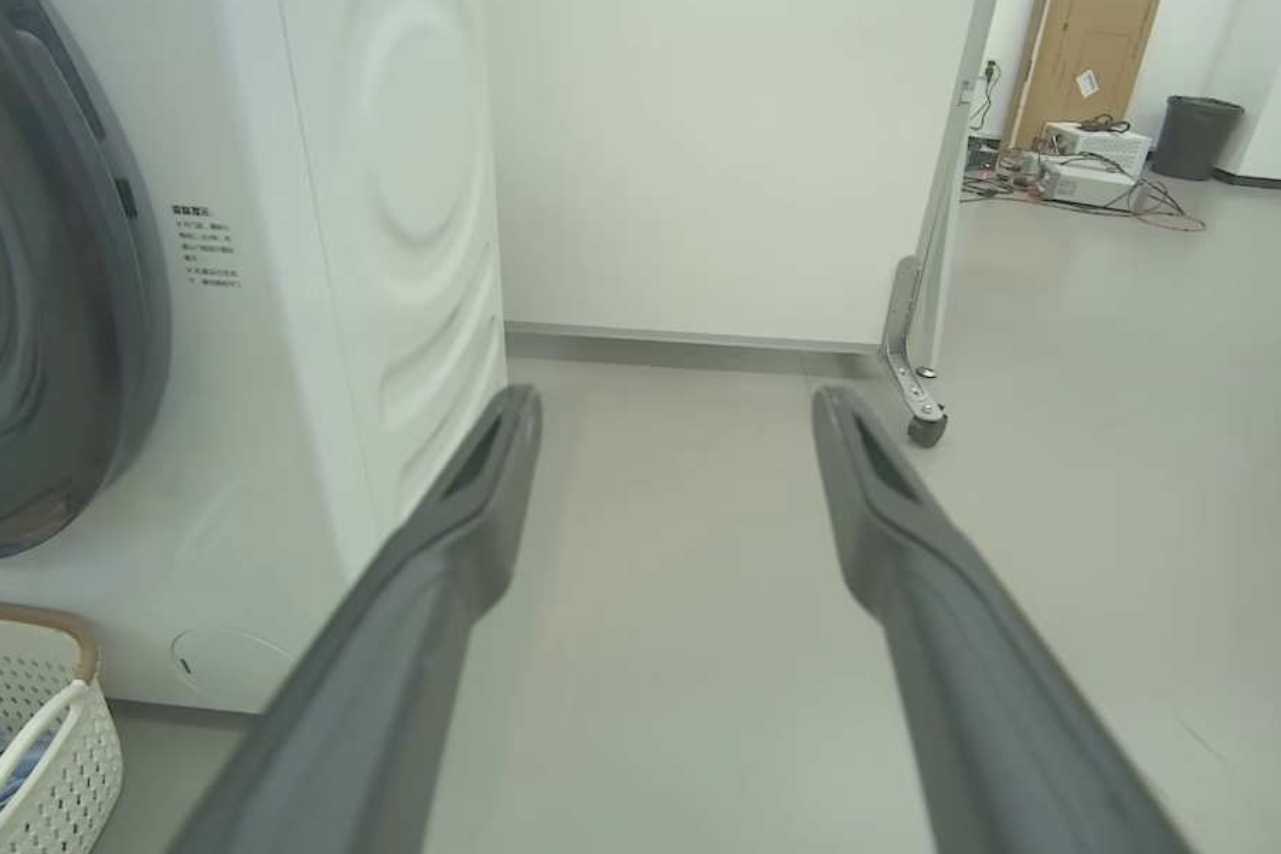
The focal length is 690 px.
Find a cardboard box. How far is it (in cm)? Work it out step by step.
Location: (1094, 20)
Edges: (1023, 54), (1135, 83)
Apparent span = √((1135 - 1023)² + (83 - 54)²) = 116 px
True span ≈ 46.6 cm
Distance from the camera = focal length · true span / apparent span = 690 · 46.6 / 116 = 277.2 cm
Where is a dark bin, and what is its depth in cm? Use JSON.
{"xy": [1200, 119], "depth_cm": 252.0}
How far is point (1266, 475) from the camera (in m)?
0.982
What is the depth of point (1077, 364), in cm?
127.3
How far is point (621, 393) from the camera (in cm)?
112.8
